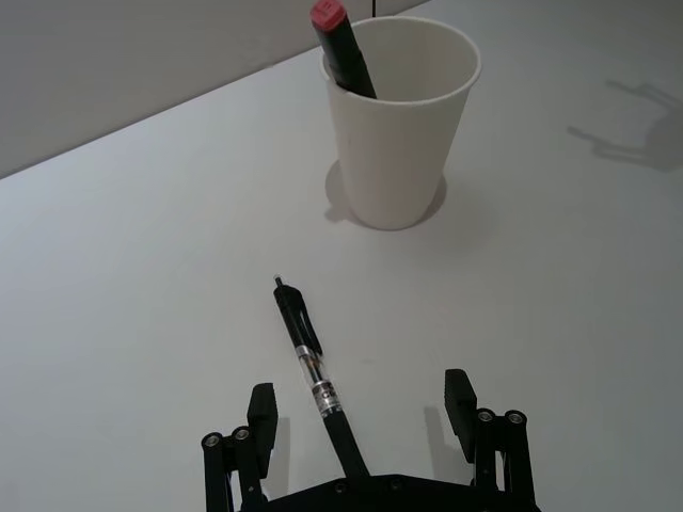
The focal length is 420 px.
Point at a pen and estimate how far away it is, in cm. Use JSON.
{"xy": [345, 59], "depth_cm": 19.9}
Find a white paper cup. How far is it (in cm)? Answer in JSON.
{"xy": [395, 138], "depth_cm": 22.6}
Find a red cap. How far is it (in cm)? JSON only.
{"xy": [331, 15], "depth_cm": 18.0}
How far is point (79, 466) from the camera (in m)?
0.218
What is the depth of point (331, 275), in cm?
28.7
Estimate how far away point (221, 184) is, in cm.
33.5
